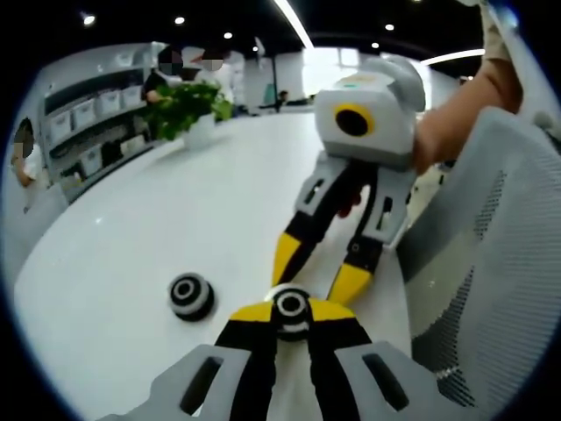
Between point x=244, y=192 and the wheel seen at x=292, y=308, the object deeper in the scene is point x=244, y=192.
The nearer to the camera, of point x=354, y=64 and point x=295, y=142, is point x=295, y=142.
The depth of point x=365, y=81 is 92 mm.
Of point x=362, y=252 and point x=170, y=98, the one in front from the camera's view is point x=362, y=252.
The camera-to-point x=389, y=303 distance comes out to 127 mm.
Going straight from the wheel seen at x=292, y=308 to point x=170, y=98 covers 788 mm.
